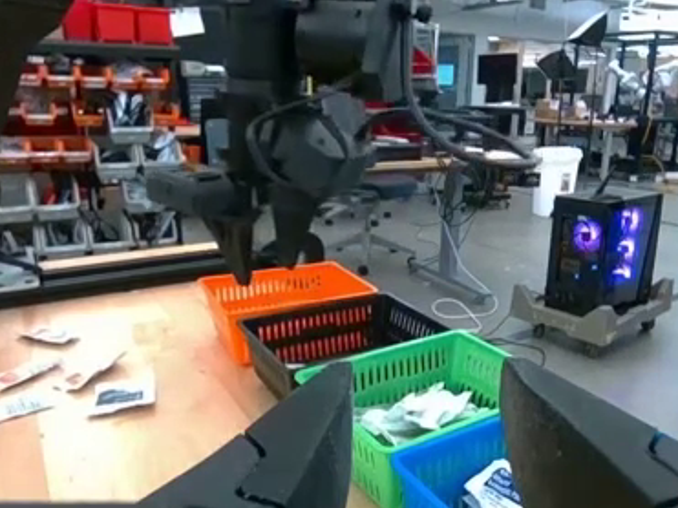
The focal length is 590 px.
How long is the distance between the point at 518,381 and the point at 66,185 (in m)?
2.411

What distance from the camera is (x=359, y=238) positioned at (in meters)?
3.660

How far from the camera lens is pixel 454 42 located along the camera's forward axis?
16.604ft

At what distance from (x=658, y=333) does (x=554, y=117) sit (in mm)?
2889

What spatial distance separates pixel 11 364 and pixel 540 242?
3927mm

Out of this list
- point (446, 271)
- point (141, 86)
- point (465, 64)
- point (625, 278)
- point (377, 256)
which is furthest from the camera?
point (465, 64)

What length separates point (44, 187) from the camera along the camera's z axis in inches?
86.34

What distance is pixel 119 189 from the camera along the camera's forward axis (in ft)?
7.529

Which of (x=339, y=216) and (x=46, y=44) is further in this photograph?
(x=339, y=216)

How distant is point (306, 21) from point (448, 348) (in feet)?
0.857

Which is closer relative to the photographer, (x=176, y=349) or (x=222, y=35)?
(x=222, y=35)

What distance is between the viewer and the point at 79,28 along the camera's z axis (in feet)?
6.811

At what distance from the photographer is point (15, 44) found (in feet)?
1.776

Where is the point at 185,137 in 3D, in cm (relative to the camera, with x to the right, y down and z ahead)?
(-60.8, -46.1, 242.1)

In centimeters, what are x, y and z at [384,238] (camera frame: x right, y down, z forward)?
(29.7, -9.5, 377.2)

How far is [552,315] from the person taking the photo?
2483mm

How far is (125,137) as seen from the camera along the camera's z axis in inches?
85.09

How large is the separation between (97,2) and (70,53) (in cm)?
20.2

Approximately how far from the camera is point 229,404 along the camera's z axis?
0.470 m

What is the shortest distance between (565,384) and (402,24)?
1.123 feet

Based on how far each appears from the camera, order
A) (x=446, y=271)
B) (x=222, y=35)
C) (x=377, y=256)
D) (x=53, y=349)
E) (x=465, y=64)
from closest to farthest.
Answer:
(x=222, y=35), (x=53, y=349), (x=446, y=271), (x=377, y=256), (x=465, y=64)

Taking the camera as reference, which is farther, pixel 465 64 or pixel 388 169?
pixel 465 64

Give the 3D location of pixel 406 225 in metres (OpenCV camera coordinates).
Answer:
(0.473, -0.191, 4.087)
